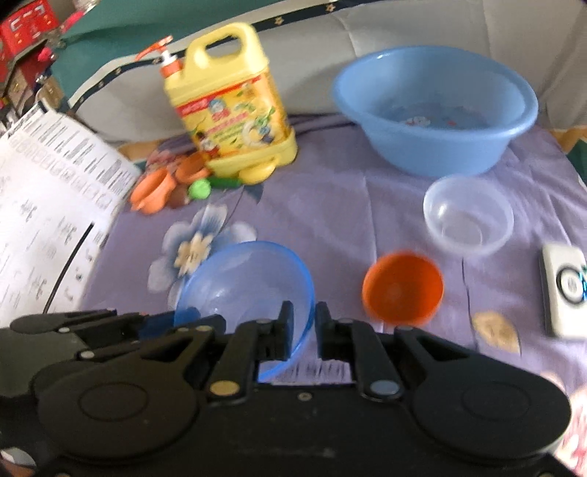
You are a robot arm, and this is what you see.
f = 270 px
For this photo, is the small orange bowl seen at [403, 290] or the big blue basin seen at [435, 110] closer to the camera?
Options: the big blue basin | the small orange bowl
the small orange bowl
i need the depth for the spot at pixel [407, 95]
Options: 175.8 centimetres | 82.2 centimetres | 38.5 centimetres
38.5 centimetres
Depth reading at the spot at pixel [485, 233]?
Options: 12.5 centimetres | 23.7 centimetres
23.7 centimetres
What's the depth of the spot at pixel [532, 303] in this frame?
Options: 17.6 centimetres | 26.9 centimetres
17.6 centimetres
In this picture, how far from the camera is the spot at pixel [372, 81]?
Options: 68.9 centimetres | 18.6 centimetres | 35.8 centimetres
35.8 centimetres
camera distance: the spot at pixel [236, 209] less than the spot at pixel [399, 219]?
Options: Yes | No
No
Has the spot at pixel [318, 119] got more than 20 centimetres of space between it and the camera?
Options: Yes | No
Yes
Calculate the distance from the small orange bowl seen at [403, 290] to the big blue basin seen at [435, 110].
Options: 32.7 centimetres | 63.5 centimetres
32.7 centimetres
